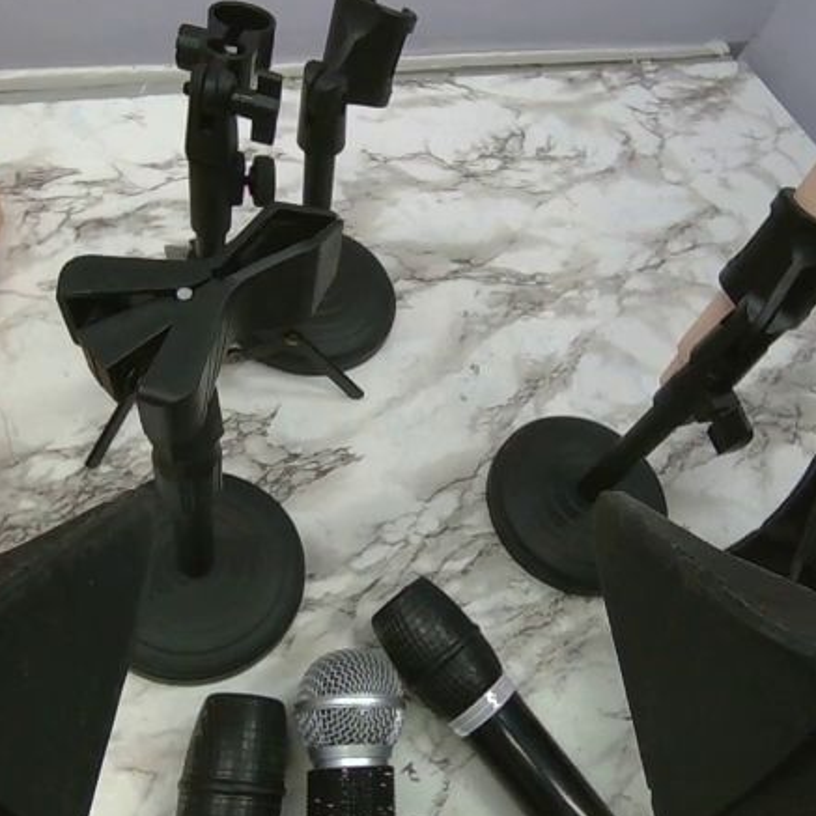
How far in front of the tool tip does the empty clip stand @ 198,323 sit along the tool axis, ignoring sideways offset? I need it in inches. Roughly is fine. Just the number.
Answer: 2
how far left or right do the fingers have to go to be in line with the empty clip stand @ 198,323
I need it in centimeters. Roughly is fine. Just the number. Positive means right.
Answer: -5
